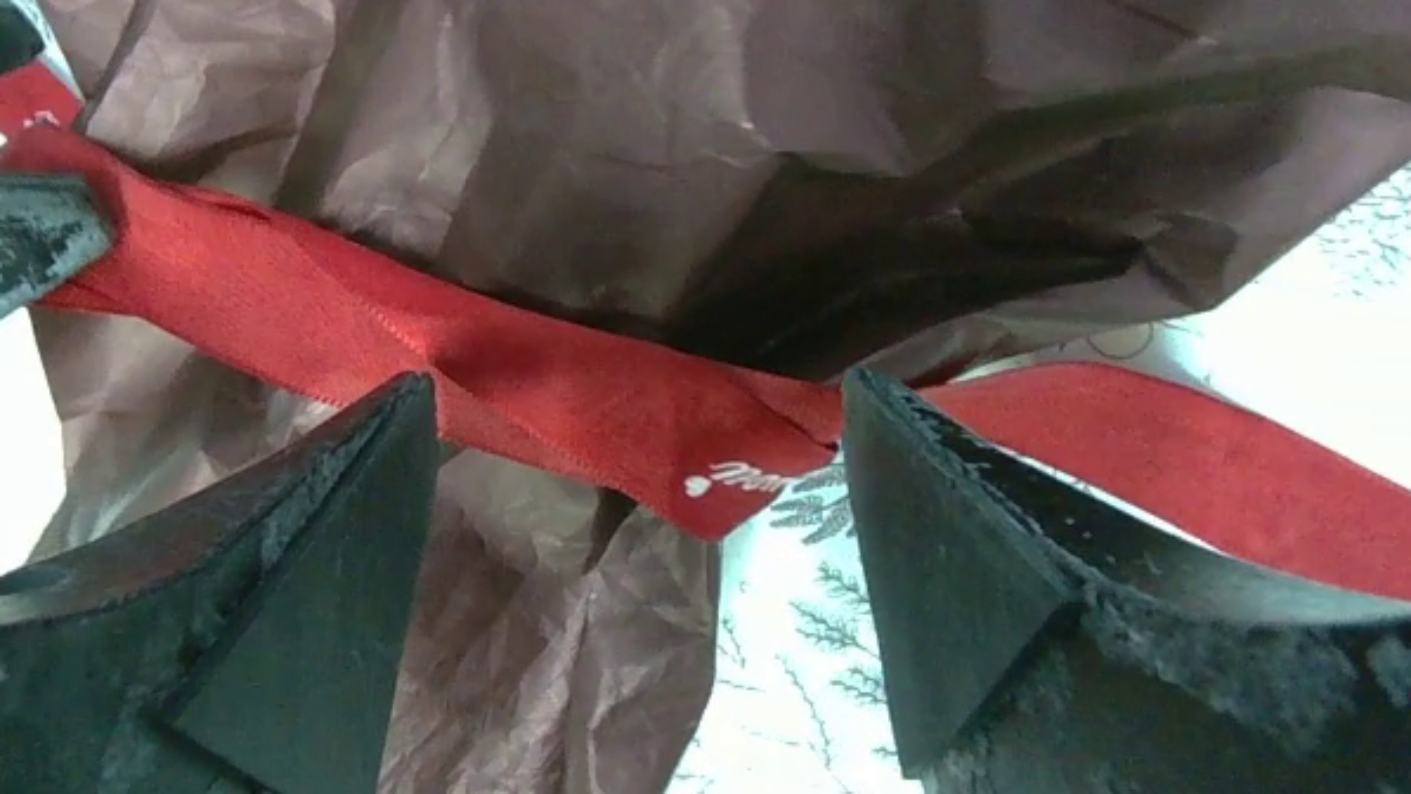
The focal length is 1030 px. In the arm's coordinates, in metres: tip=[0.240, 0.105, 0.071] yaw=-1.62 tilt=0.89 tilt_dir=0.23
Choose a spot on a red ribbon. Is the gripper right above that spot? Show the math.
Red ribbon: pixel (636, 419)
Spot straight below the gripper: (645, 388)
Gap right in the picture ≈ -0.002 m
Gap up in the picture ≈ -0.005 m
Picture right, in the arm's axes = (cos(yaw), sin(yaw)) = (cos(-1.62), sin(-1.62)) = (-0.049, -0.999)
Picture up, in the arm's axes = (-sin(yaw), cos(yaw)) = (0.999, -0.049)
Move = gap right × picture right + gap up × picture up = -0.002 × (-0.049, -0.999) + (-0.005) × (0.999, -0.049) = (-0.005, 0.002) m
Target = tip + move = (0.240, 0.105) + (-0.005, 0.002) = (0.235, 0.107) m
Length of the move = √((-0.005)² + 0.002²) = 0.005 m
Lined up (within 0.02 m)? 0.005 < 0.02, so yes
